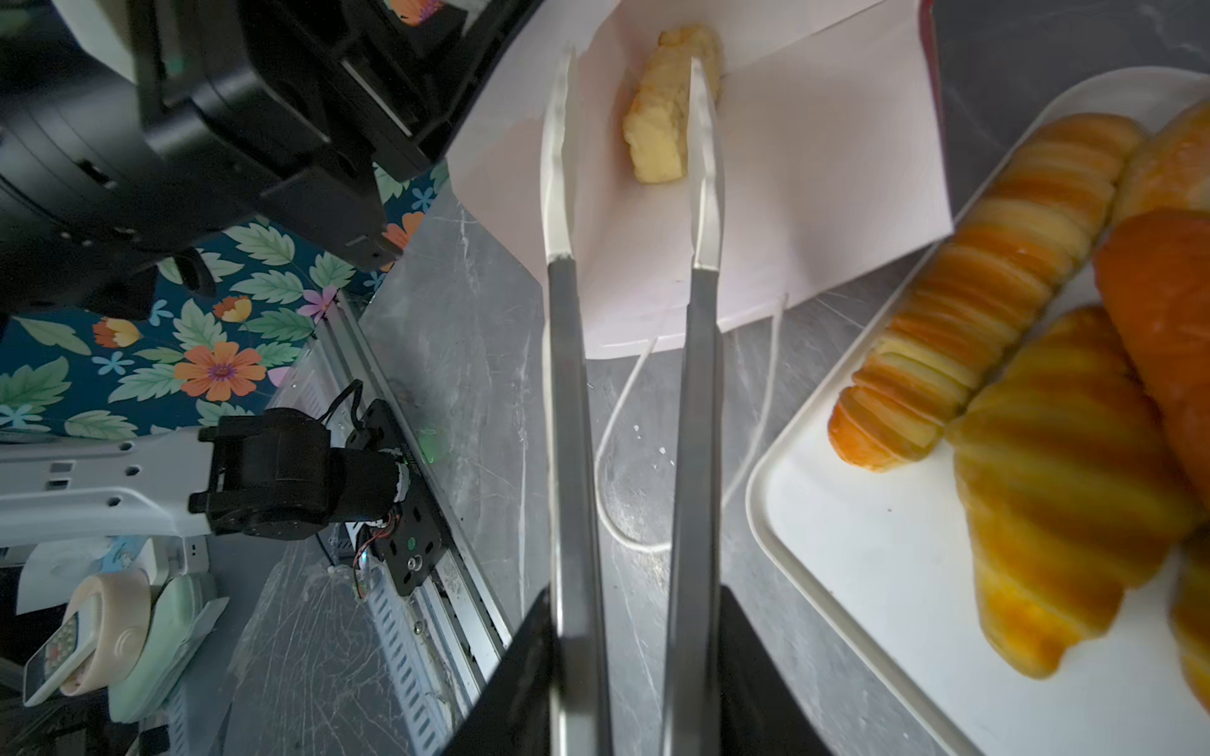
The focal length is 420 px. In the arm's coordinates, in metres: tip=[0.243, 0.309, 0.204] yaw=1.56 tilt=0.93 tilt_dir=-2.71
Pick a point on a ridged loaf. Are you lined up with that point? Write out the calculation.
Ridged loaf: at (981, 280)
Where the gripper would land if it went straight down: (783, 559)
Offset right in the image ≈ 0.114 m
Offset up in the image ≈ 0.124 m
Image right, in the arm's axes = (cos(yaw), sin(yaw)) = (cos(1.56), sin(1.56)) = (0.011, 1.000)
Image up, in the arm's axes = (-sin(yaw), cos(yaw)) = (-1.000, 0.011)
Move = offset right * image right + offset up * image up = 0.114 * (0.011, 1.000) + 0.124 * (-1.000, 0.011) = (-0.123, 0.115) m
Target = tip + move = (0.243, 0.309) + (-0.123, 0.115) = (0.120, 0.424) m
Length of the move = sqrt((-0.123)^2 + 0.115^2) = 0.168 m
Lined up (within 0.02 m)? 0.168 >= 0.02, so no
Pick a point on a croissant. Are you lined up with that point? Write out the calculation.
Croissant: at (1061, 490)
Where the gripper would land if it went straight down: (783, 559)
Offset right in the image ≈ 0.116 m
Offset up in the image ≈ 0.028 m
Image right, in the arm's axes = (cos(yaw), sin(yaw)) = (cos(1.56), sin(1.56)) = (0.011, 1.000)
Image up, in the arm's axes = (-sin(yaw), cos(yaw)) = (-1.000, 0.011)
Move = offset right * image right + offset up * image up = 0.116 * (0.011, 1.000) + 0.028 * (-1.000, 0.011) = (-0.027, 0.116) m
Target = tip + move = (0.243, 0.309) + (-0.027, 0.116) = (0.216, 0.425) m
Length of the move = sqrt((-0.027)^2 + 0.116^2) = 0.119 m
Lined up (within 0.02 m)? 0.119 >= 0.02, so no
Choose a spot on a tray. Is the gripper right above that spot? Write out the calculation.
Tray: at (851, 557)
Where the gripper would land if it went straight down: (783, 559)
Offset right in the image ≈ 0.034 m
Offset up in the image ≈ 0.001 m
Image right, in the arm's axes = (cos(yaw), sin(yaw)) = (cos(1.56), sin(1.56)) = (0.011, 1.000)
Image up, in the arm's axes = (-sin(yaw), cos(yaw)) = (-1.000, 0.011)
Move = offset right * image right + offset up * image up = 0.034 * (0.011, 1.000) + 0.001 * (-1.000, 0.011) = (-0.001, 0.034) m
Target = tip + move = (0.243, 0.309) + (-0.001, 0.034) = (0.242, 0.343) m
Length of the move = sqrt((-0.001)^2 + 0.034^2) = 0.034 m
Lined up (within 0.02 m)? 0.034 >= 0.02, so no
